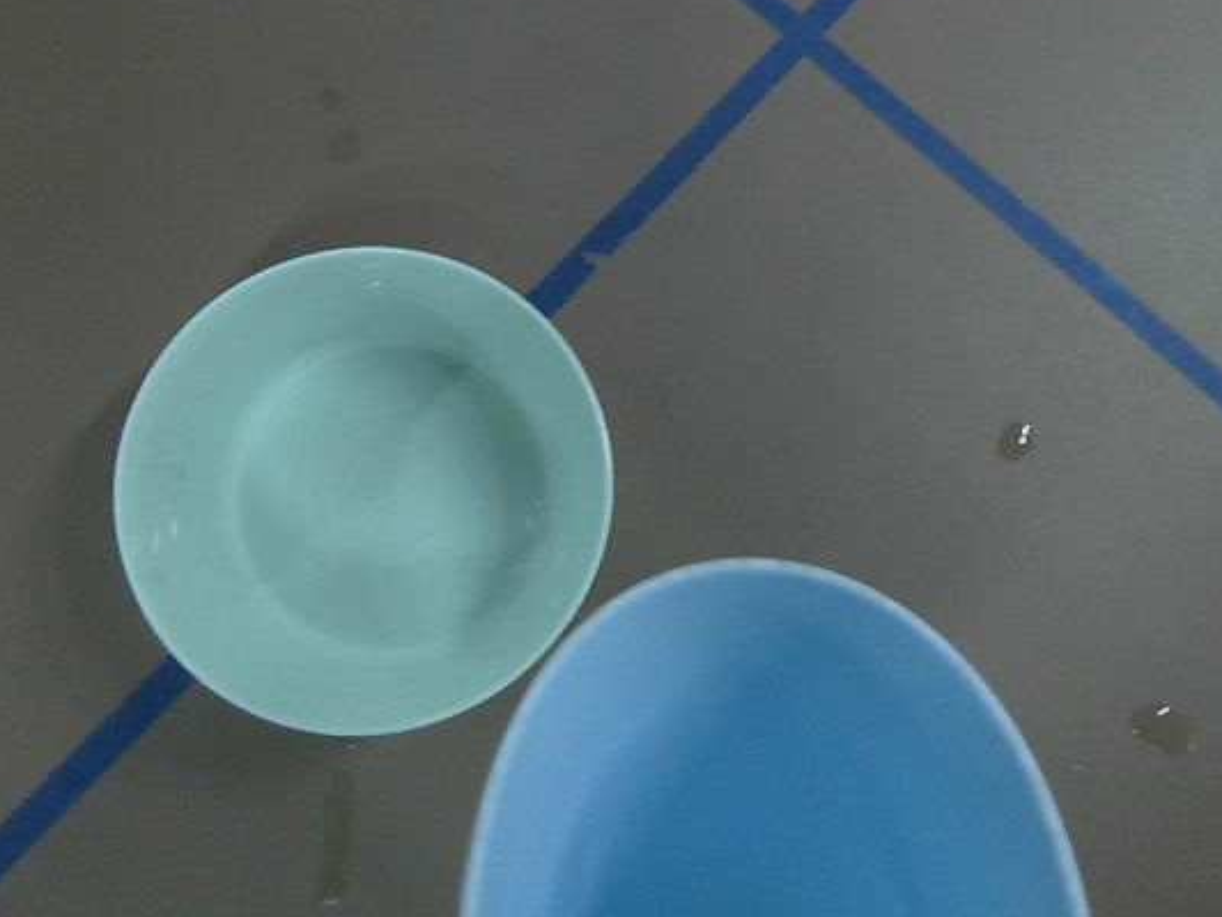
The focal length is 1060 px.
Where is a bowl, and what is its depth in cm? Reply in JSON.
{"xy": [366, 469], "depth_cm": 29.8}
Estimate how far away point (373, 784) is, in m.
0.286
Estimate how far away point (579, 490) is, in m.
0.275
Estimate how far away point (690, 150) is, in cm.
33.0
